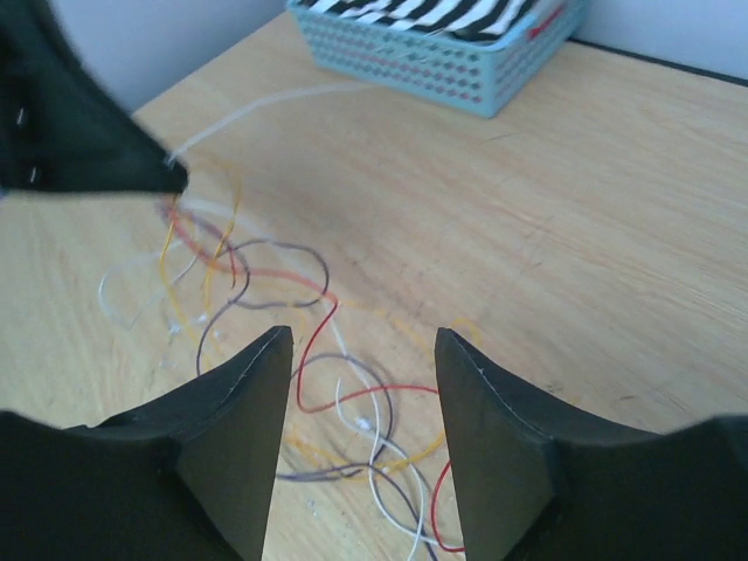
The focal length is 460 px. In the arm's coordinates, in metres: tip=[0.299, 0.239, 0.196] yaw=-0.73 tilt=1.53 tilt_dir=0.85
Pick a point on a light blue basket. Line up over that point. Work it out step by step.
Light blue basket: at (469, 76)
Spot straight below the gripper: (440, 481)
Gap right in the image ≈ 0.065 m
Gap up in the image ≈ 0.348 m
Image right, in the arm's axes = (cos(yaw), sin(yaw)) = (cos(-0.73), sin(-0.73)) = (0.745, -0.667)
Image up, in the arm's axes = (-sin(yaw), cos(yaw)) = (0.667, 0.745)
Move = gap right × image right + gap up × image up = 0.065 × (0.745, -0.667) + 0.348 × (0.667, 0.745) = (0.281, 0.216) m
Goal = tip + move = (0.299, 0.239) + (0.281, 0.216) = (0.580, 0.455) m
Distance to move = √(0.281² + 0.216²) = 0.354 m
Lined up before moving (within 0.02 m)? 0.354 ≥ 0.02, so no
